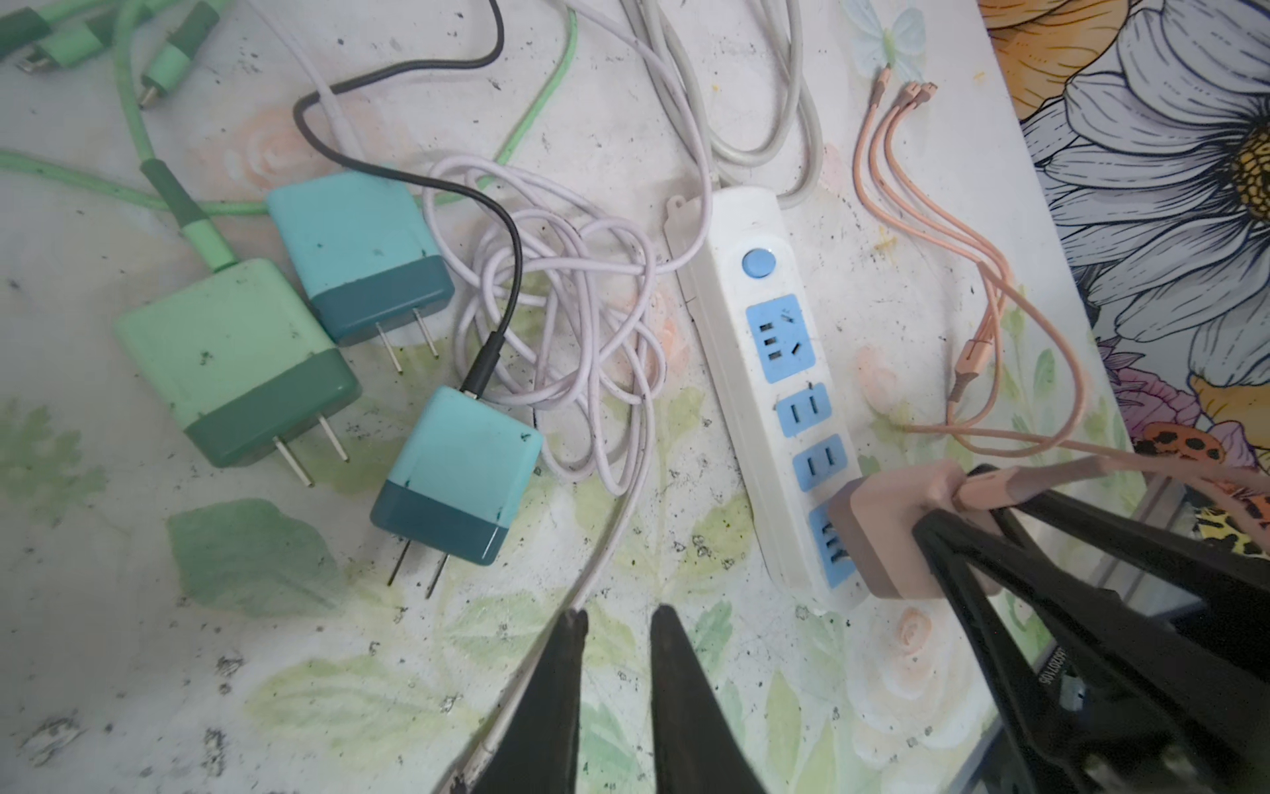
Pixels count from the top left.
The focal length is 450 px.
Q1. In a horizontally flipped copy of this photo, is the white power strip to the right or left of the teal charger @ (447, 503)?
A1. Left.

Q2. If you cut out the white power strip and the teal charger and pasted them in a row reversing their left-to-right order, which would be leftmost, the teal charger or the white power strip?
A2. The white power strip.

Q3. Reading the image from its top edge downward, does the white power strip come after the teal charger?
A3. No.

